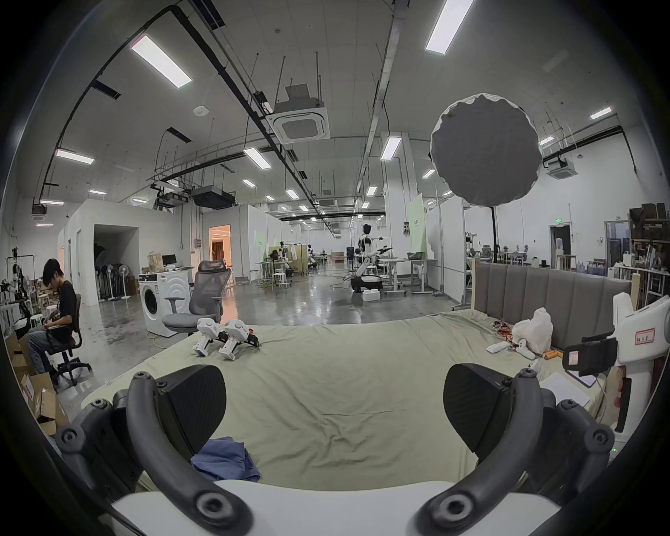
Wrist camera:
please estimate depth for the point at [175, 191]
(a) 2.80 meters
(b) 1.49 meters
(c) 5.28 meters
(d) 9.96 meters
c

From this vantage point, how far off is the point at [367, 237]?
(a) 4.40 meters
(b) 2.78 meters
a

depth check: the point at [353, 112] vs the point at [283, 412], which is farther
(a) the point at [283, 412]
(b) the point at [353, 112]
b

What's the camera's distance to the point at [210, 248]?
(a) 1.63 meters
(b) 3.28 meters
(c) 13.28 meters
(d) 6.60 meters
d

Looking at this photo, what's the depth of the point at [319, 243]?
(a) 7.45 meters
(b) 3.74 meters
a

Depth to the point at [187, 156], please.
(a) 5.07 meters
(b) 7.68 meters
a

